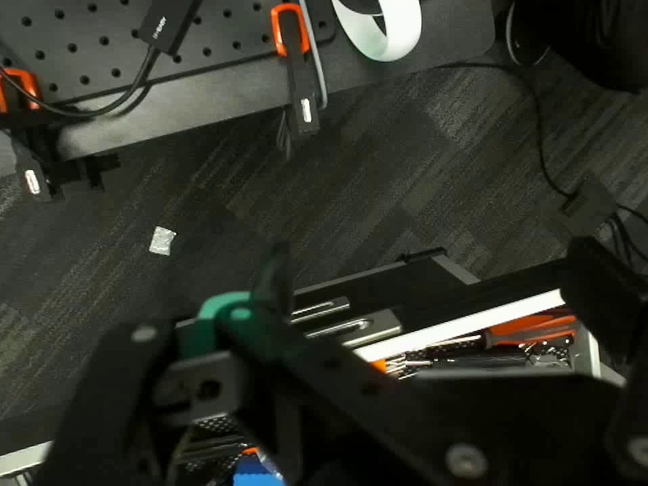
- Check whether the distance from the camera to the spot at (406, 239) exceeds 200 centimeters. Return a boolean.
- false
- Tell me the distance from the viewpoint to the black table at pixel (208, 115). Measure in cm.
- 50.3 centimeters
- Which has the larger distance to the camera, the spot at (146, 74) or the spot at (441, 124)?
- the spot at (441, 124)
